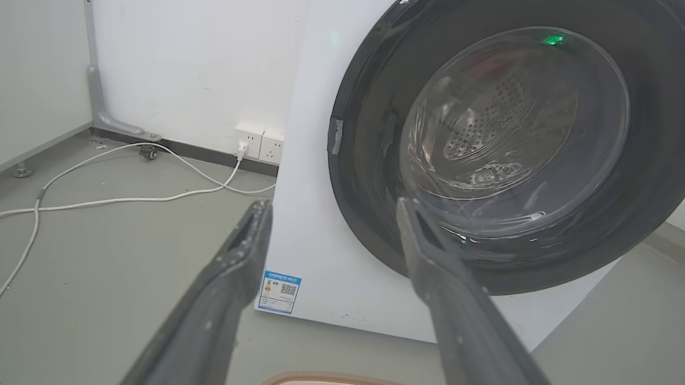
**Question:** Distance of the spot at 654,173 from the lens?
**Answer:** Looks like 41.2 cm.

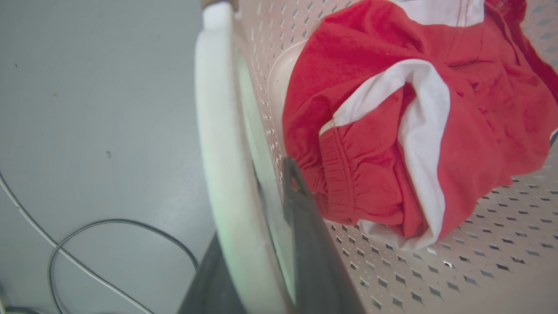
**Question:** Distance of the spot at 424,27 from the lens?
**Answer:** Looks like 19.0 cm.

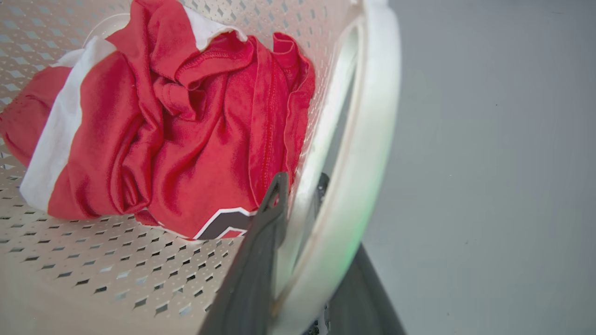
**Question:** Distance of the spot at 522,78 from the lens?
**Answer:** Looks like 40.4 cm.

